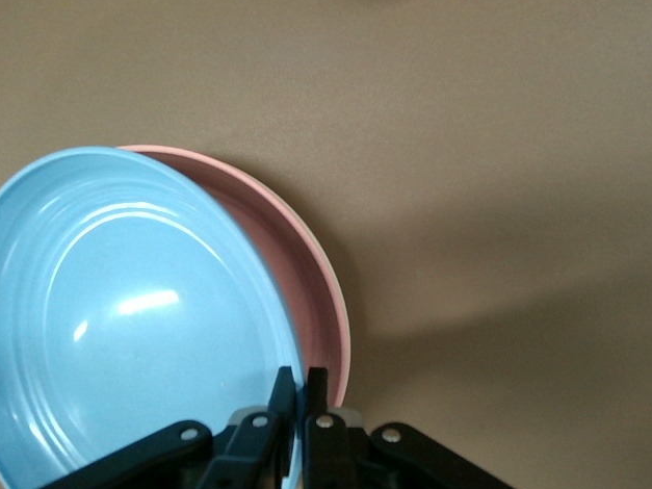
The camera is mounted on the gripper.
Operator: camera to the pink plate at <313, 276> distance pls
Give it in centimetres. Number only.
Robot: 20.7
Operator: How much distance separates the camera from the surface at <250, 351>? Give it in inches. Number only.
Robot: 7.0
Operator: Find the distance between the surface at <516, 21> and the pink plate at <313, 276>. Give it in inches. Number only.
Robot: 6.2
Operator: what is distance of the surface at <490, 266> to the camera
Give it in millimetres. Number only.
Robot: 206
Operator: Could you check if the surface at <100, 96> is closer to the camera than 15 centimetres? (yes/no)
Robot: No.
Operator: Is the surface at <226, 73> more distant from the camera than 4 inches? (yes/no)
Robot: Yes.
